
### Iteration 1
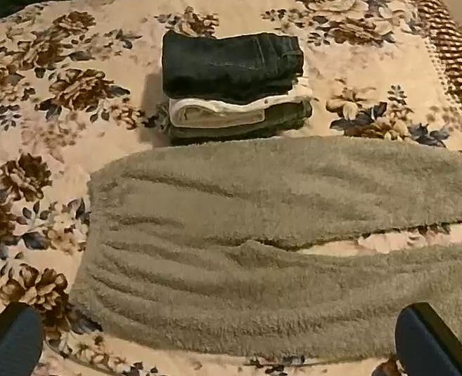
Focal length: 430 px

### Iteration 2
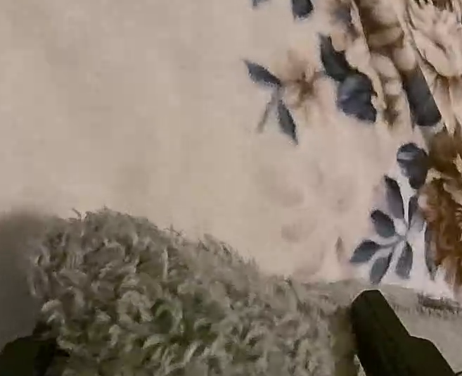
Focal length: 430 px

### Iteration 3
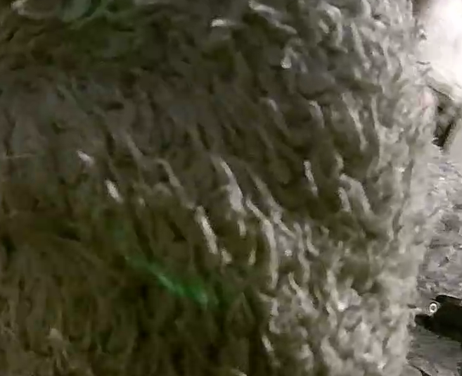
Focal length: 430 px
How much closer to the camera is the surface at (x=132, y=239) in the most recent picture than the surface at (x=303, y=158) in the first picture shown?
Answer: 782 millimetres
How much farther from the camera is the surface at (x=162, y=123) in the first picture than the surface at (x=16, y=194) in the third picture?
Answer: 836 millimetres
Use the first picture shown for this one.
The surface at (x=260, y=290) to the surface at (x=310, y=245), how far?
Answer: 121 millimetres
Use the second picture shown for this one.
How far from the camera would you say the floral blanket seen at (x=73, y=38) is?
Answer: 137 millimetres
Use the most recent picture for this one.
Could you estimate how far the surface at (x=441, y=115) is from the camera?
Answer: 1562 millimetres
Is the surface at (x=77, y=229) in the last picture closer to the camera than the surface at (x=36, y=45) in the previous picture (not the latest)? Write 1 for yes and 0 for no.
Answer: 1
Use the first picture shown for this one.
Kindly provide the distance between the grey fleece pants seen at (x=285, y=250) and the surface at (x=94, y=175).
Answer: 399 millimetres
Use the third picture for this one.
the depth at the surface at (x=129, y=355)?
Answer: 52 millimetres
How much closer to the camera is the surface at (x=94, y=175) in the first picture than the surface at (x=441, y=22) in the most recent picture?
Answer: 555 millimetres
